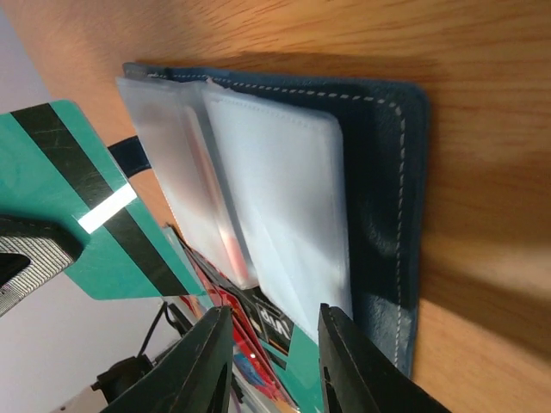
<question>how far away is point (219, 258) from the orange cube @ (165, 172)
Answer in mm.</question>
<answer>Not in view.</answer>
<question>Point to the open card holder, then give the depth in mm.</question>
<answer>(379, 198), 76 mm</answer>
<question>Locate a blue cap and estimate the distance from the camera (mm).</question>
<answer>No blue cap in view.</answer>
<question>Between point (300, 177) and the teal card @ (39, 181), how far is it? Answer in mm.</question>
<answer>80</answer>
